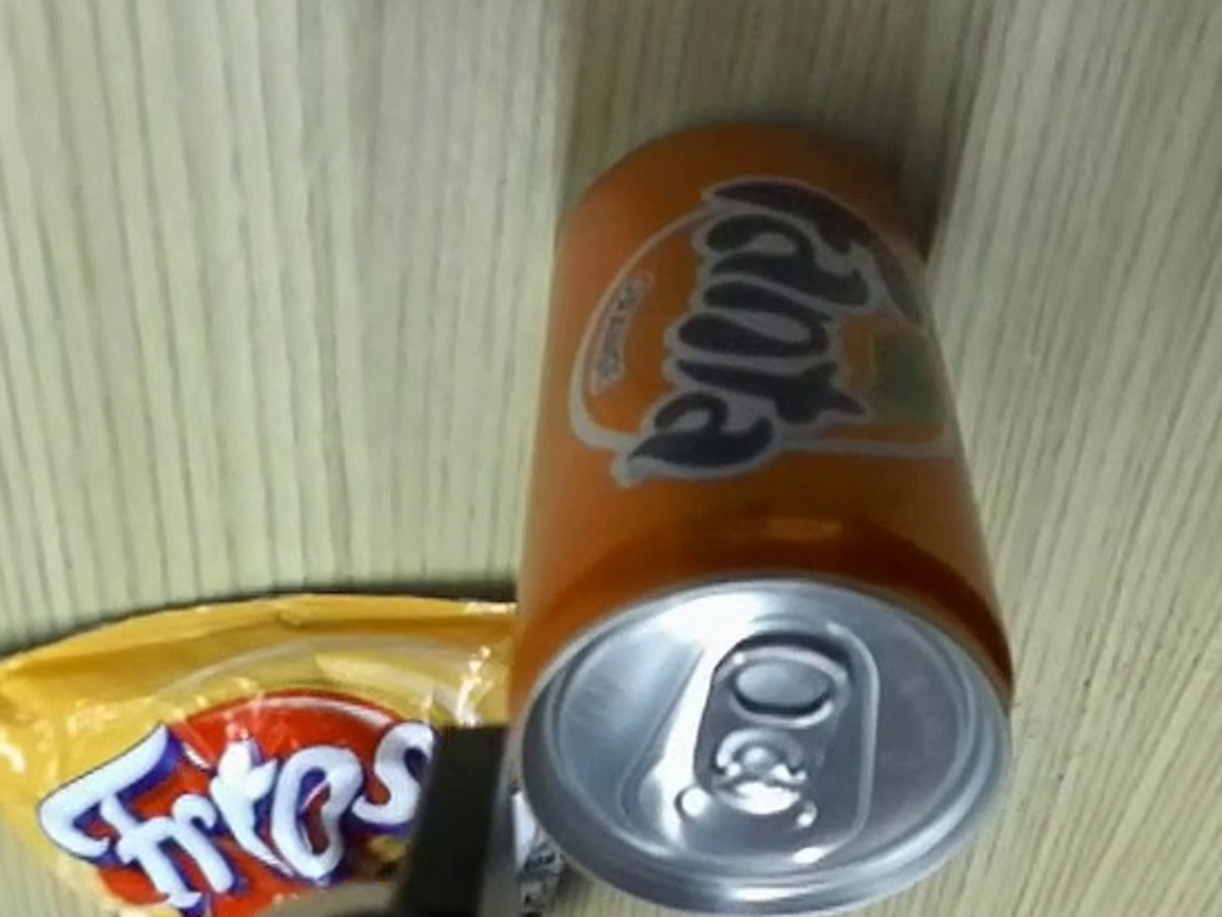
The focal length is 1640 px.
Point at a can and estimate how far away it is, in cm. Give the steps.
Pixel: (763, 665)
Endpoints: (527, 520), (977, 520)
Apparent size = 977 - 527 = 450 px
Actual size: about 5.2 cm
Distance = focal length * actual size / apparent size = 1640 * 5.2 / 450 = 19.0 cm
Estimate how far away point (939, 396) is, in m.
0.202
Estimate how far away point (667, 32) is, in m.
0.231
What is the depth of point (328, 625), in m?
0.299
